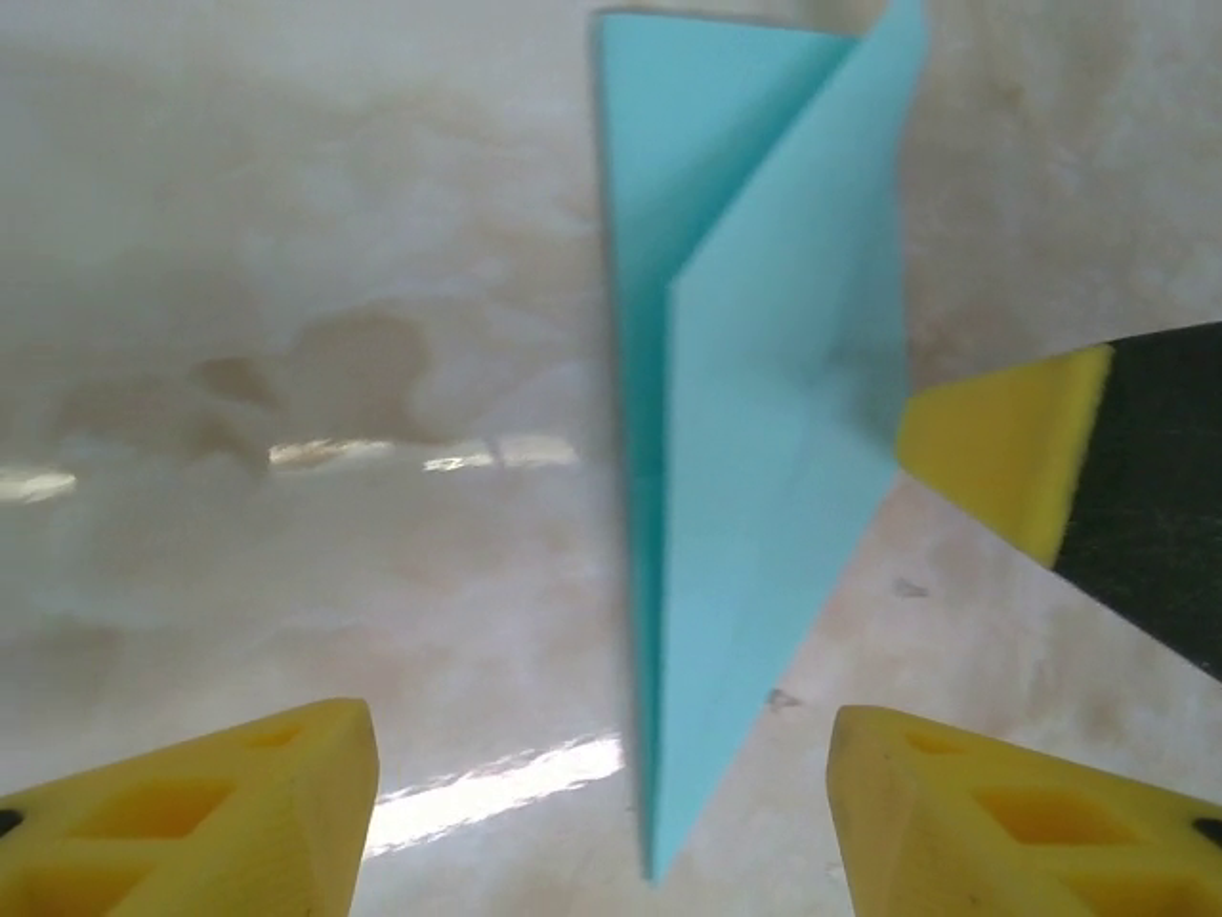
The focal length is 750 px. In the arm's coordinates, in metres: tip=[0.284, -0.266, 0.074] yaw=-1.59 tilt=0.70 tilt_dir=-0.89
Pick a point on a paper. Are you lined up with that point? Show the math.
Paper: pixel (753, 134)
Going straight down, the gripper lands at: (435, 634)
Error right in the picture ≈ 0.077 m
Error up in the picture ≈ 0.110 m
Picture right, in the arm's axes = (cos(yaw), sin(yaw)) = (cos(-1.59), sin(-1.59)) = (-0.019, -1.000)
Picture up, in the arm's axes = (-sin(yaw), cos(yaw)) = (1.000, -0.019)
Move = error right × picture right + error up × picture up = 0.077 × (-0.019, -1.000) + 0.110 × (1.000, -0.019) = (0.109, -0.079) m
Target = tip + move = (0.284, -0.266) + (0.109, -0.079) = (0.393, -0.345) m
Distance to move = √(0.109² + (-0.079)²) = 0.135 m
Lined up (within 0.02 m)? 0.135 ≥ 0.02, so no
